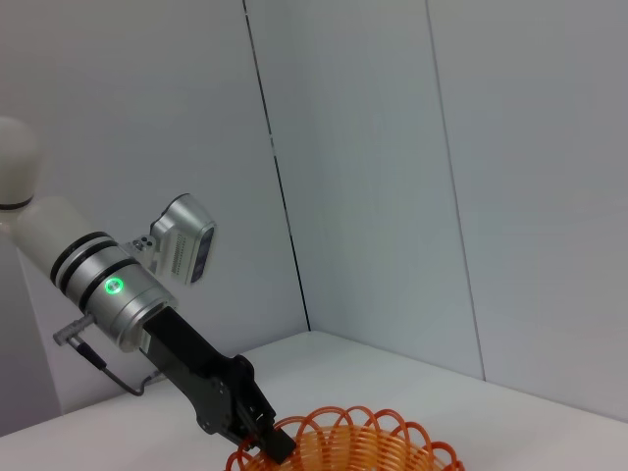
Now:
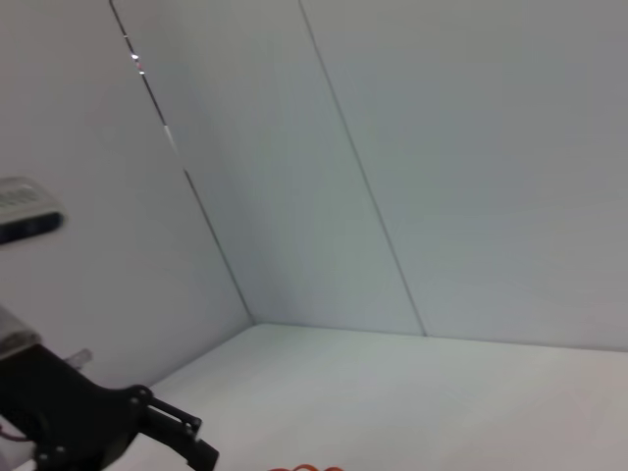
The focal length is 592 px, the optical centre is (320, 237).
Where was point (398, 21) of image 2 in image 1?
[529, 68]
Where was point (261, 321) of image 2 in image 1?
[316, 328]
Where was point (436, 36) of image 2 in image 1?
[565, 90]
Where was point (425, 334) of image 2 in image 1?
[484, 378]
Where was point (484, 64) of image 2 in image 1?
[610, 126]
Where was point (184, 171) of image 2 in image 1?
[276, 169]
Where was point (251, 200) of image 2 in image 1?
[335, 210]
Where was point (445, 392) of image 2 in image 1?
[499, 440]
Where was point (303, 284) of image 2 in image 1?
[368, 301]
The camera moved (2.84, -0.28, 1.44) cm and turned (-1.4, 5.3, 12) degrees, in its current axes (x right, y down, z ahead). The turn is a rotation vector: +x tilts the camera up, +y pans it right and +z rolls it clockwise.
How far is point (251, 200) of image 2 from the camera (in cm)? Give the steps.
Match in image 1: (335, 210)
Lens distortion: small
With the camera's turn undone = (335, 210) rotated by (1.4, -5.3, -12) degrees = (273, 199)
Shift in x = 273 - 251 = 22 px
Pixels from centre = 273 - 320 = -47 px
Depth = (focal length · move right - pixels from centre · move ahead) / shift = (592 · 2.84 - (-47) · 1.44) / 22 = (1681.28 - (-67.68)) / 22 = 1748.96 / 22 = 79.5 cm
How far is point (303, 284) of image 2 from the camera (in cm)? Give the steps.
Match in image 1: (368, 301)
Lens distortion: small
With the camera's turn undone = (368, 301) rotated by (1.4, -5.3, -12) degrees = (324, 281)
Shift in x = 324 - 303 = 21 px
Pixels from centre = 324 - 320 = 4 px
Depth = (focal length · move right - pixels from centre · move ahead) / shift = (592 · 2.84 - 4 · 1.44) / 21 = (1681.28 - 5.76) / 21 = 1675.52 / 21 = 79.8 cm
